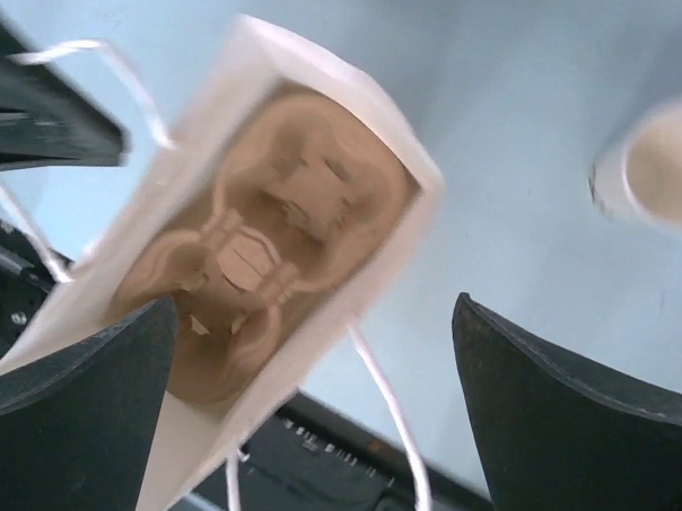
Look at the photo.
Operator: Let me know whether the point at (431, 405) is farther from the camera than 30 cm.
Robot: yes
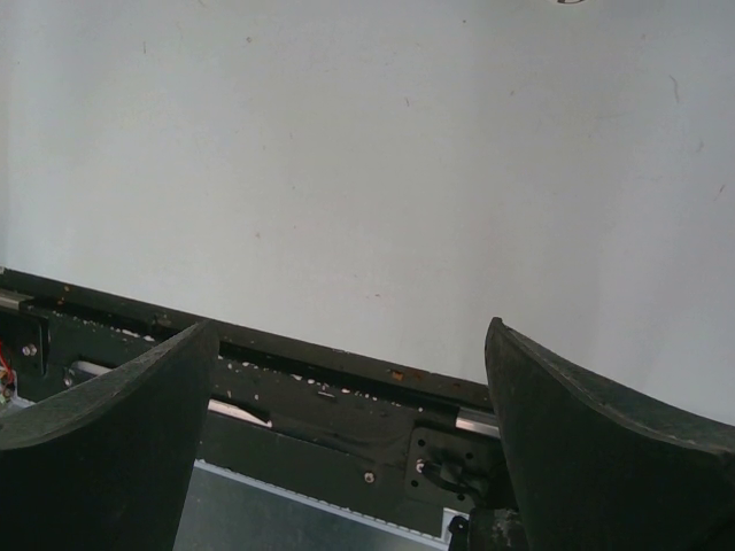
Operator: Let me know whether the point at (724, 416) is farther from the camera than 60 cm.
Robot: no
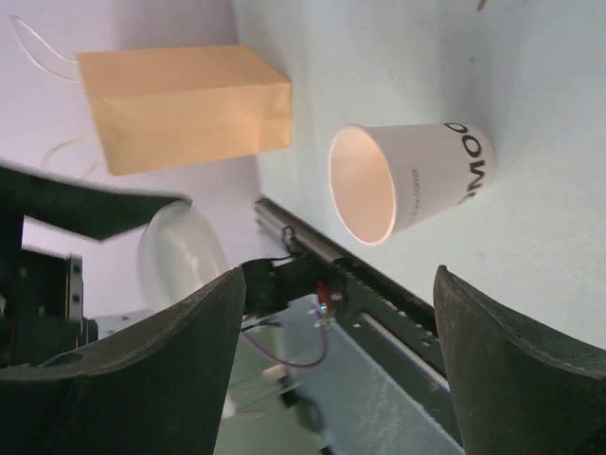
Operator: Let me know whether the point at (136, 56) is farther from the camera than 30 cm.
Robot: yes
